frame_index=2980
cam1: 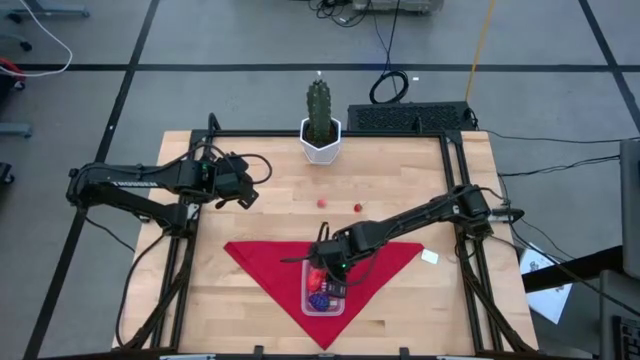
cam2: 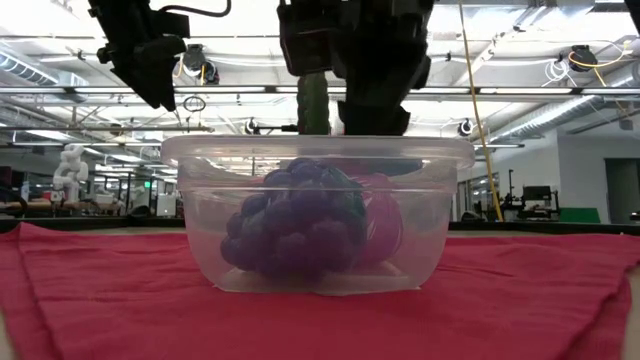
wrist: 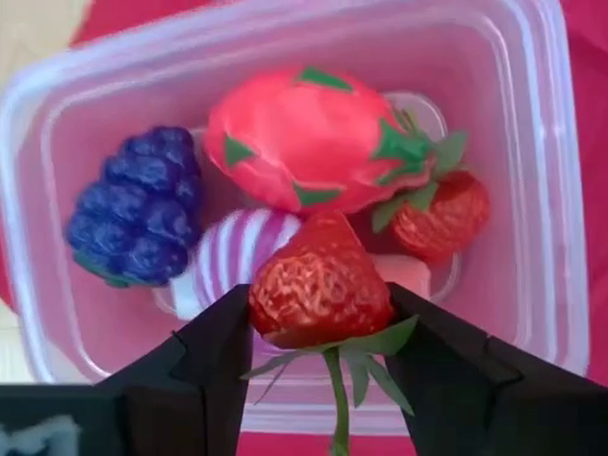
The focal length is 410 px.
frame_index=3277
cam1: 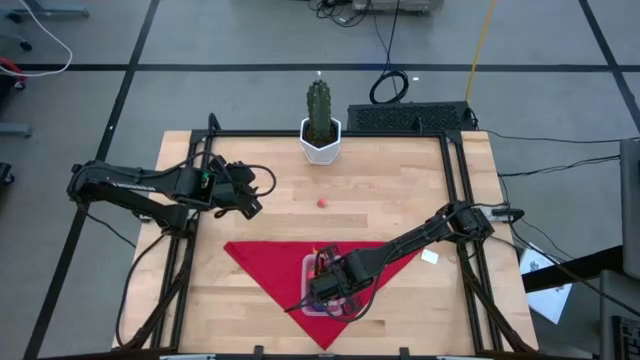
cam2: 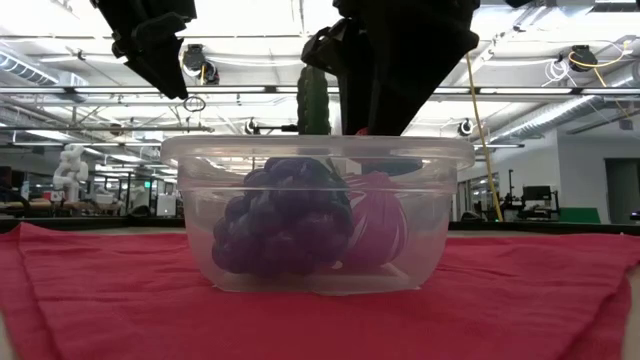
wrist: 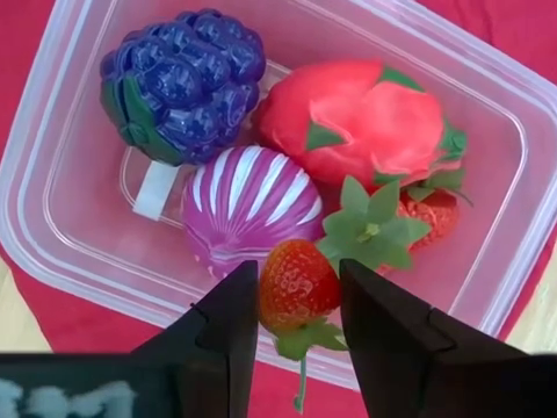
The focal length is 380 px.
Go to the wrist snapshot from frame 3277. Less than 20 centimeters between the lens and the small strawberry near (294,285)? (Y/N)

Y

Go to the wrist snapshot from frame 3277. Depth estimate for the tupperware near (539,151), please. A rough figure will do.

14 centimeters

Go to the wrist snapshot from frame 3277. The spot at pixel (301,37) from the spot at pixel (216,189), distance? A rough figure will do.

6 centimeters

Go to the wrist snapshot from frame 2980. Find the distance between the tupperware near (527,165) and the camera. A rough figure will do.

10 centimeters

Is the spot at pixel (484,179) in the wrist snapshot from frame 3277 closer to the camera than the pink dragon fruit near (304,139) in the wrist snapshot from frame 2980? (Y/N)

N

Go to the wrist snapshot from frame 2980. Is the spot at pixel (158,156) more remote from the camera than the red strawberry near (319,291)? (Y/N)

Y

